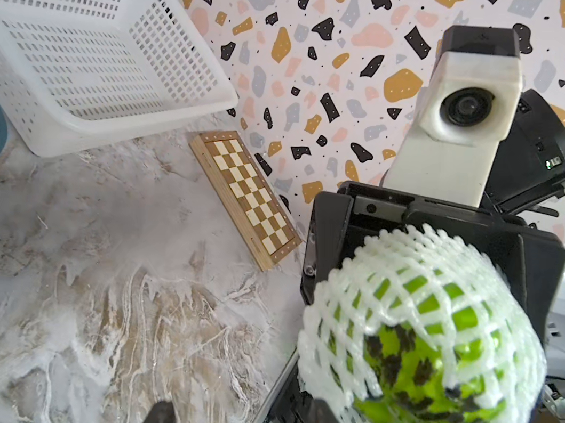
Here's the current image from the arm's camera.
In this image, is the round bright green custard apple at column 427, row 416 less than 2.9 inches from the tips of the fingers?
yes
